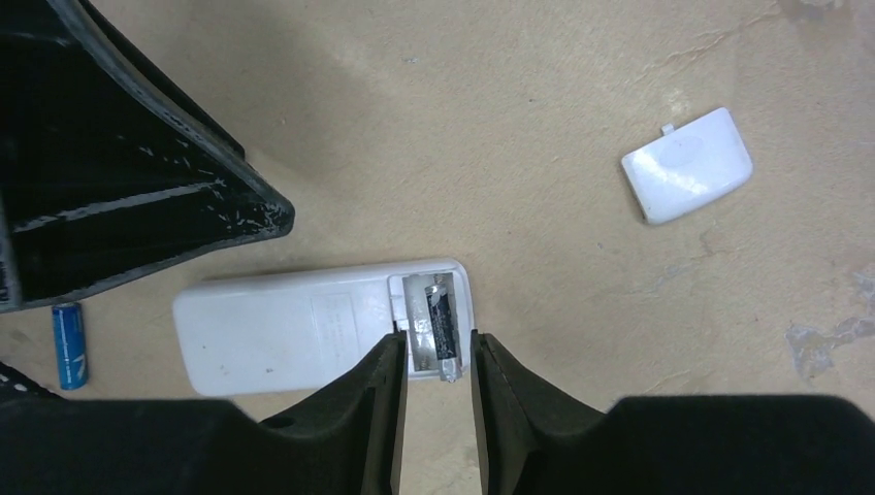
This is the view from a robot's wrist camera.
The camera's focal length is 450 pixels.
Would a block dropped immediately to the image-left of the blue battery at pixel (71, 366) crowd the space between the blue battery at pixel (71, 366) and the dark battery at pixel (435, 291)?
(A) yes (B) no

B

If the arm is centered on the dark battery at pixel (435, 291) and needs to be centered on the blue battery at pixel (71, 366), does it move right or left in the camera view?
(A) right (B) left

B

